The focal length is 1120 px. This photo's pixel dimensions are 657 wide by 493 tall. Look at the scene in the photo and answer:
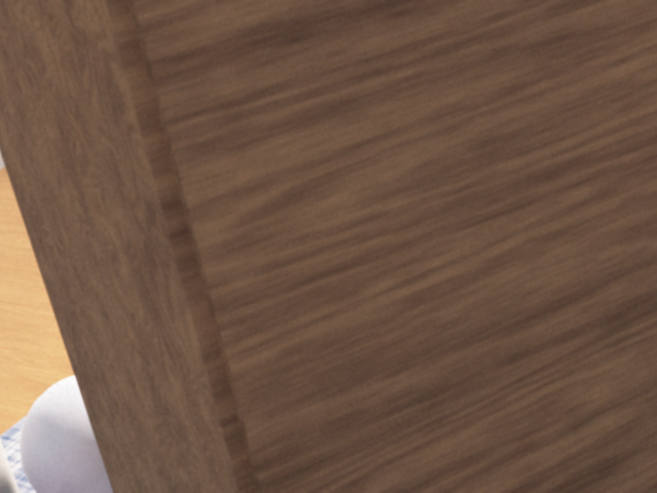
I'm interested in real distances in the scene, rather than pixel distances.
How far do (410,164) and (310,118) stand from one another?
0.027m

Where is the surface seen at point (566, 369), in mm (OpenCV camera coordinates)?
(60, 31, 282)

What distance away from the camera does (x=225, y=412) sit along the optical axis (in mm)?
244

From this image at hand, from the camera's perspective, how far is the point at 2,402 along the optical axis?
2.493m

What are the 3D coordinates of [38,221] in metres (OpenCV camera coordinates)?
(-0.106, -0.009, 0.410)

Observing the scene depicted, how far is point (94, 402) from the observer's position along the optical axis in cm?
45.0

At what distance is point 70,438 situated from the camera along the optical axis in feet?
1.806

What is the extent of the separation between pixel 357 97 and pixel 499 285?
0.062 m

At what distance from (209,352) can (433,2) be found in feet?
0.287

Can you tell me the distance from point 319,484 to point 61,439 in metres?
0.323

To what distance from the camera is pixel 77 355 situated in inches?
17.65

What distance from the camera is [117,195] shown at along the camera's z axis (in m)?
0.259

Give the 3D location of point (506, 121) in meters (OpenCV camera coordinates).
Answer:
(0.040, -0.028, 0.250)

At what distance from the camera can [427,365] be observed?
26.1 centimetres

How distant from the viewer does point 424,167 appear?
244mm

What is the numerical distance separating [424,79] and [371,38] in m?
0.016

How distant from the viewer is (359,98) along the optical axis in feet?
0.760
